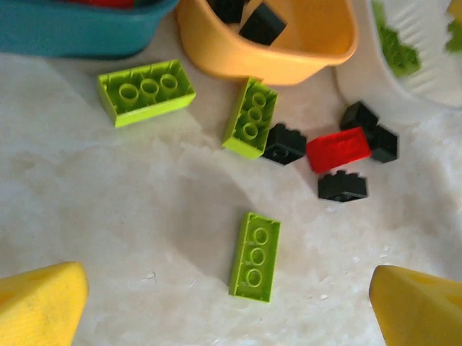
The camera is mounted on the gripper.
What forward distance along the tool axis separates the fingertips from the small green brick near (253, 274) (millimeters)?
It's 93mm.
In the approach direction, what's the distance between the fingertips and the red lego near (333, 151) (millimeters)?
Approx. 184mm.
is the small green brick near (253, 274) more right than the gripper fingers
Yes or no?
Yes
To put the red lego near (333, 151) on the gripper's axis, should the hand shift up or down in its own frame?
Move the gripper down.
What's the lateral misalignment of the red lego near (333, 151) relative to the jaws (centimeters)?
Best guess: 9.9cm right.
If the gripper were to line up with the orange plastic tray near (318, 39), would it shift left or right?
Right for the orange plastic tray near (318, 39).
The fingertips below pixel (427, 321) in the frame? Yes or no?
No.
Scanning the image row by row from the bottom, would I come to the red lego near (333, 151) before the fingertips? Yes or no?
No.
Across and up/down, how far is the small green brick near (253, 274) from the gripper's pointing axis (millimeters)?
It's 19mm right and 92mm down.
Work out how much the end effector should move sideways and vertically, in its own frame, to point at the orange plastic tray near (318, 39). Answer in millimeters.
The gripper should go 93mm right and 71mm up.
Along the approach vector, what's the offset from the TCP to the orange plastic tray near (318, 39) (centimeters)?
That'd be 25.6cm.
